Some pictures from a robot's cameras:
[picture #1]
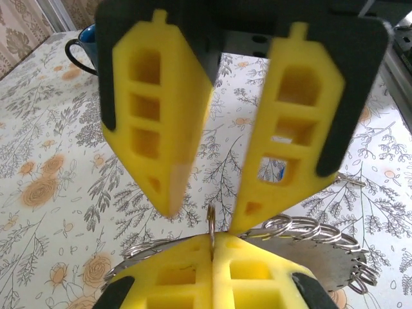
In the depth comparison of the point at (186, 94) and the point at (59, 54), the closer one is the point at (186, 94).
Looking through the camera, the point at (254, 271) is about 7.3 centimeters away.
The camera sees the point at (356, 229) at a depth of 22.0 centimeters.
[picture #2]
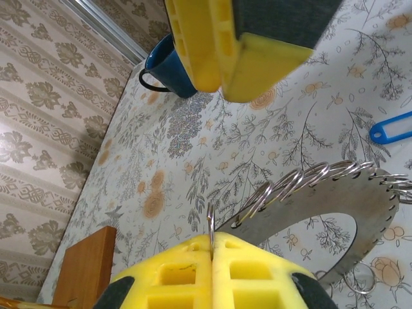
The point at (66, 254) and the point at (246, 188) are 35.0 centimeters apart.
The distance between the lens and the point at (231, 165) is 31.4 centimeters.
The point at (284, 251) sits 22.3 centimeters from the camera.
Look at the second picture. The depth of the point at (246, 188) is 28.2 centimeters.
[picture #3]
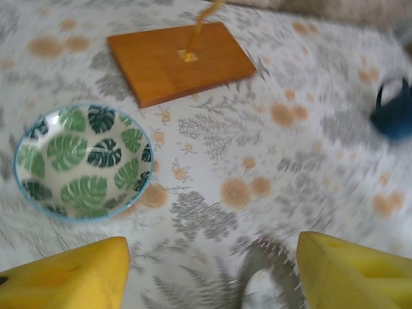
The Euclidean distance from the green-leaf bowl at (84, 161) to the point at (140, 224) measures 9.5 centimeters.
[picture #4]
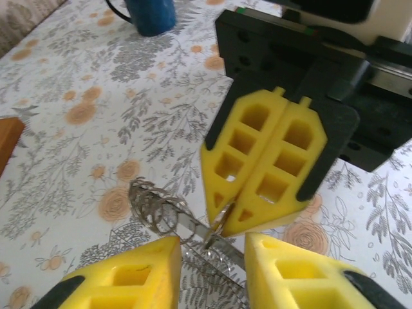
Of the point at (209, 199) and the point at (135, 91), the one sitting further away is the point at (135, 91).
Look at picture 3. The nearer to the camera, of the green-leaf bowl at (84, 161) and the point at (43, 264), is the point at (43, 264).
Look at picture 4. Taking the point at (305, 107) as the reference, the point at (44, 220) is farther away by 17.4 centimeters.
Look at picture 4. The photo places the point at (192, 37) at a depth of 44.8 centimeters.
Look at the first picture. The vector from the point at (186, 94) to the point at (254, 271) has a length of 5.9 centimeters.
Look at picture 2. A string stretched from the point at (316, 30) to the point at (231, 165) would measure 22.7 centimeters.
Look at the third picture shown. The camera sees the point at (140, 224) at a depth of 28.2 centimeters.
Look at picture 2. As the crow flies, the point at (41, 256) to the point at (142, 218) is 27.8 centimeters.
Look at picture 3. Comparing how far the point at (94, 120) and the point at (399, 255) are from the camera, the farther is the point at (399, 255).
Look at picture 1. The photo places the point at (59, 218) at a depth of 27.7 centimeters.
